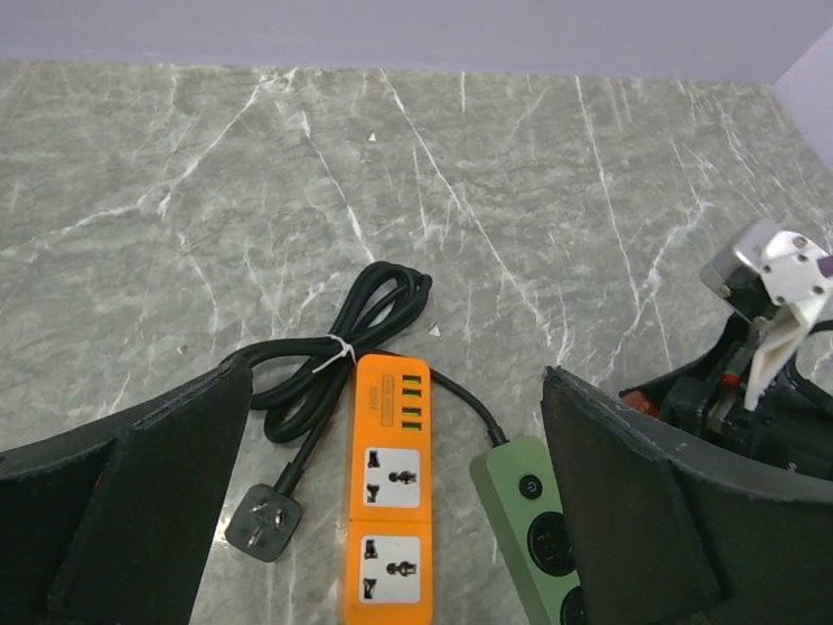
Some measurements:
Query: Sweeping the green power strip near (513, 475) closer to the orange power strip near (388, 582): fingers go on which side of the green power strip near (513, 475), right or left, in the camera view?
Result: Right
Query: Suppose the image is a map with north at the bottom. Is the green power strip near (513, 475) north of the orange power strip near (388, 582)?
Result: No
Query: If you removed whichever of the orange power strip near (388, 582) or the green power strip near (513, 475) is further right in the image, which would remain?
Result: The orange power strip
